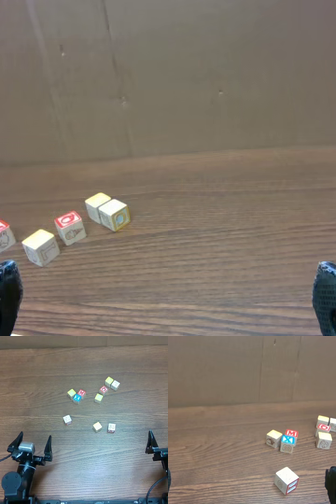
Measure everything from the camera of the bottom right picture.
Question: More than 2.1 centimetres wide: is that true of the white block @ (286,479)?
Answer: yes

Question: How far back from the lens is the white block @ (286,479) in centimetres?
Answer: approx. 26.5 centimetres

